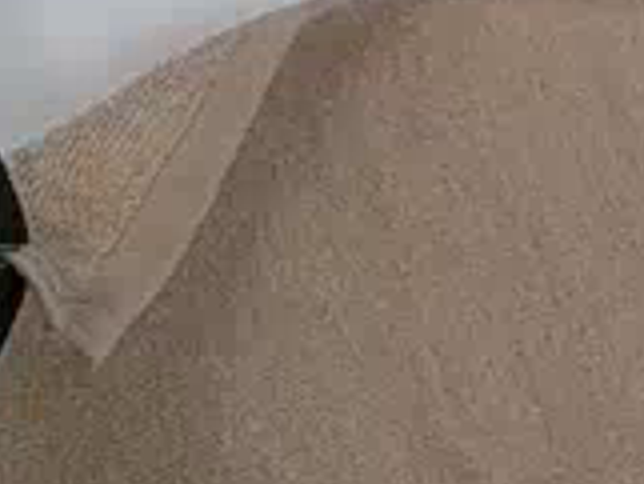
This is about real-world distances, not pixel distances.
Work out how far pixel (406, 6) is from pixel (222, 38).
Looks like 3.0 inches.
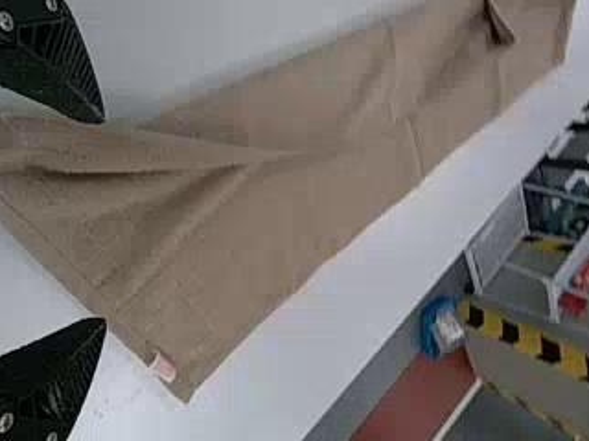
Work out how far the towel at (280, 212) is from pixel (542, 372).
Looks like 91.3 inches.
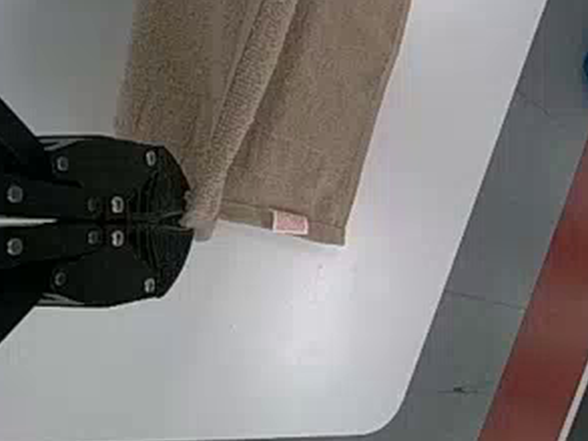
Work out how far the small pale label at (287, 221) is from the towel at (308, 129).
Looks like 2.7 inches.
